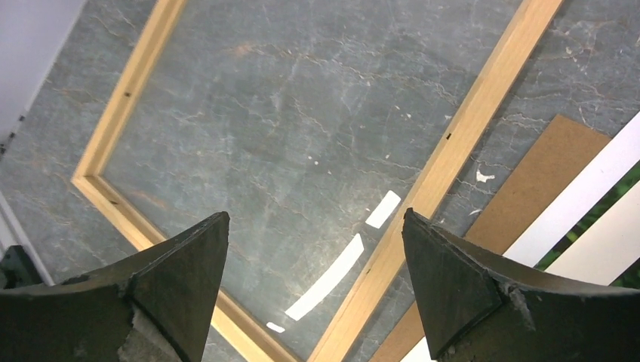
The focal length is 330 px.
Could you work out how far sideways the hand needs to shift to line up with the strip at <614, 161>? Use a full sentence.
With respect to the gripper tips, the lateral displacement of the strip at <614, 161> is 6.6 in to the right.
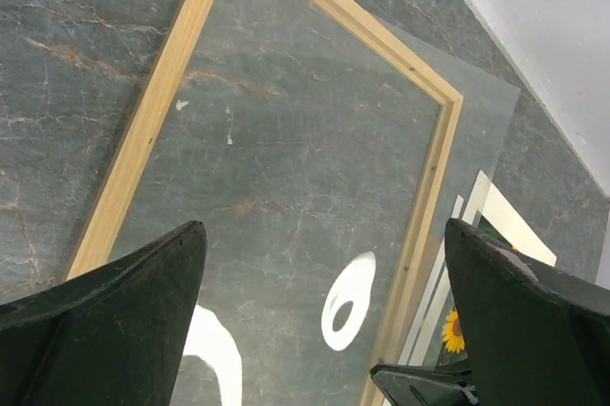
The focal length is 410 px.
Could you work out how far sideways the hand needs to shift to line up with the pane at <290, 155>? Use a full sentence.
With respect to the gripper tips, the lateral displacement of the pane at <290, 155> is 1.3 in to the left.
